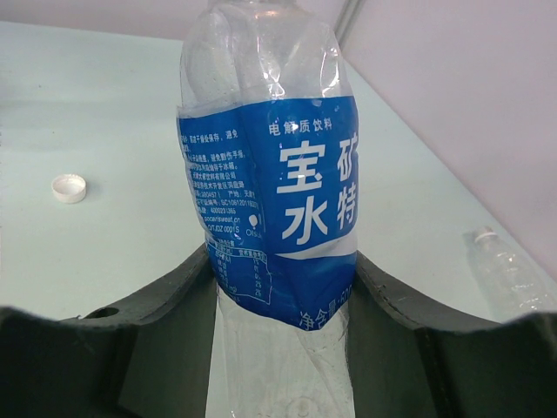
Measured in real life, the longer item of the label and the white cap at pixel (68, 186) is the label.
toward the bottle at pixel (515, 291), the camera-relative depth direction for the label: farther
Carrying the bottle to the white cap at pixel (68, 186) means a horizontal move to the left in the frame.
